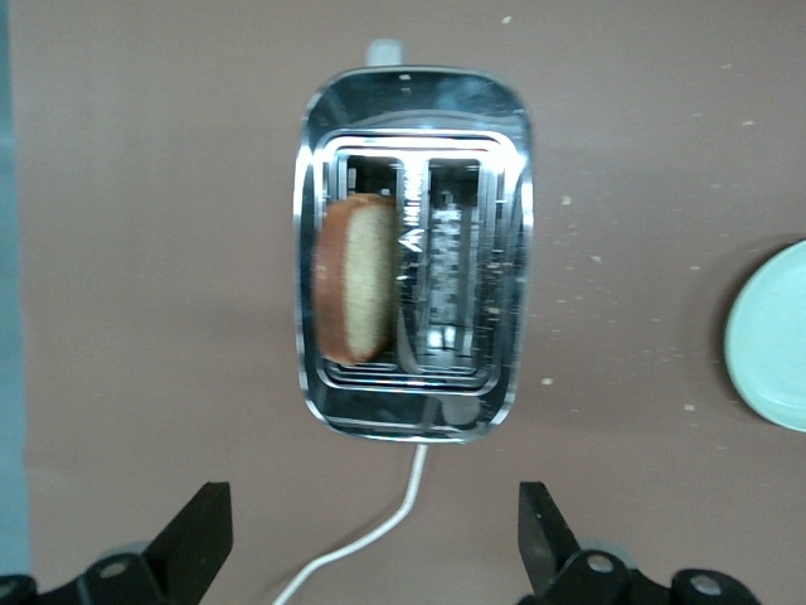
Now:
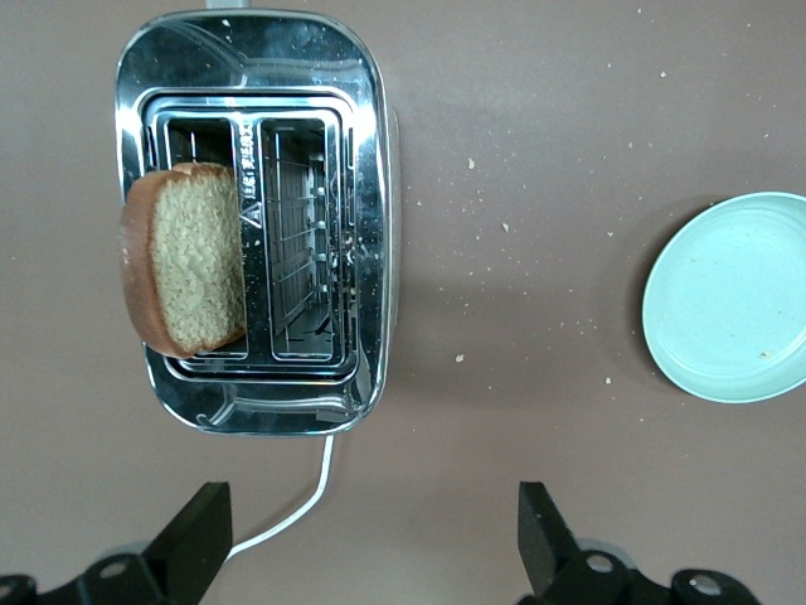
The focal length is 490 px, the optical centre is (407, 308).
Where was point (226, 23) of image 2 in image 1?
[405, 77]
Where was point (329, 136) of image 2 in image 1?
[483, 174]
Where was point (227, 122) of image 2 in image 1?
[395, 160]
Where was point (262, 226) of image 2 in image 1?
[421, 250]
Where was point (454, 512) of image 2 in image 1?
hidden
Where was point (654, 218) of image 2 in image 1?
[737, 254]
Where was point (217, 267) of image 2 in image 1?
[375, 286]
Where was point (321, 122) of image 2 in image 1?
[477, 162]
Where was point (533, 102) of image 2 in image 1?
[625, 146]
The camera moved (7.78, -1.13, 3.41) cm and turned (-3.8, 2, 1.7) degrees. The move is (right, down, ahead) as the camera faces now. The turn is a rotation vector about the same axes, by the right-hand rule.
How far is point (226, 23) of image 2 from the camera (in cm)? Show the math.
In image 1: (405, 77)
Lens distortion: small
With the camera's turn undone = (405, 77) rotated by (3.8, -2, -1.7) degrees = (380, 36)
Parallax in x = 380 − 226 = 154 px
Pixels from centre = 380 − 407 = -27 px
Depth = (focal length × move right − pixels from centre × move ahead) / parallax = (490 × 7.78 − (-27) × 3.41) / 154 = (3812.2 − (-92.07)) / 154 = 3904.27 / 154 = 25.4 cm
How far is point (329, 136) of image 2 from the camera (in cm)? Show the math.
In image 1: (483, 174)
Lens distortion: small
With the camera's turn undone = (483, 174) rotated by (3.8, -2, -1.7) degrees = (462, 137)
Parallax in x = 462 − 329 = 133 px
Pixels from centre = 462 − 407 = 55 px
Depth = (focal length × move right − pixels from centre × move ahead) / parallax = (490 × 7.78 − 55 × 3.41) / 133 = (3812.2 − 187.55) / 133 = 3624.65 / 133 = 27.3 cm
